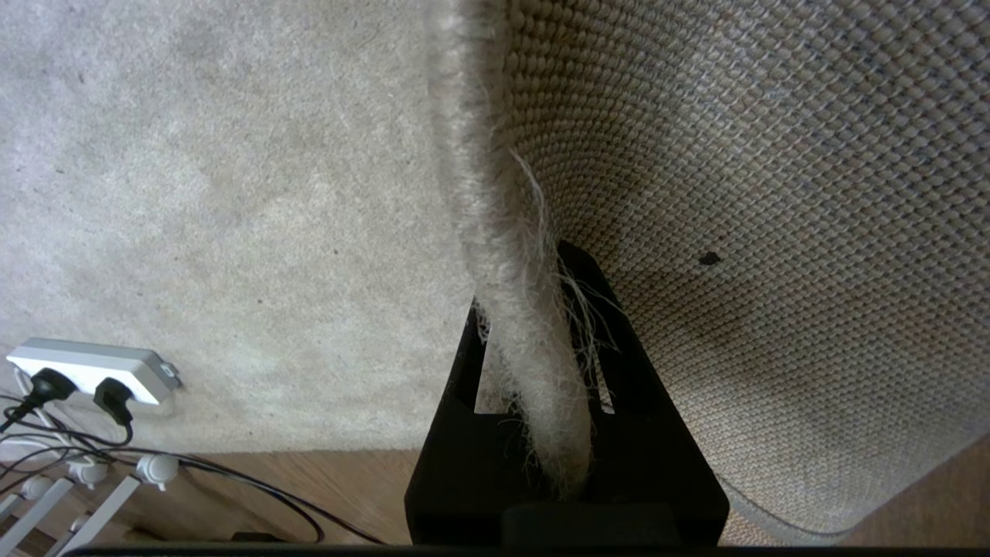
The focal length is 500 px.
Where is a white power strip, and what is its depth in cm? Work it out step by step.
Position in the image: (87, 362)
Opposite edges: (89, 393), (97, 344)
Size in pixels = √((97 − 89)² + (393 − 344)²) = 50 px
Real size ≈ 5.7 cm
Distance = focal length × real size ÷ size in pixels = 500 × 5.7 ÷ 50 = 57.0 cm
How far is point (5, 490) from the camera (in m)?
0.981
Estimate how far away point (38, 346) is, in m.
0.566
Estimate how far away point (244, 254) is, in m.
0.383
